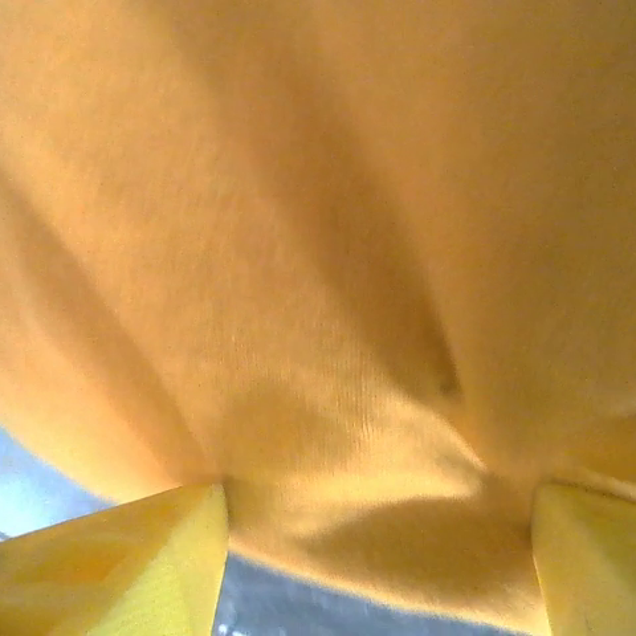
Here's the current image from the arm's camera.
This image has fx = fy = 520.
Operator: Starting from the current fingertip position, how should the arm move in the gripper frame to reach the orange cloth at (387, 265)?
A) 0 centimetres right, 4 centimetres up and 1 centimetre forward B) 0 centimetres right, 4 centimetres down and 1 centimetre forward
Robot: A
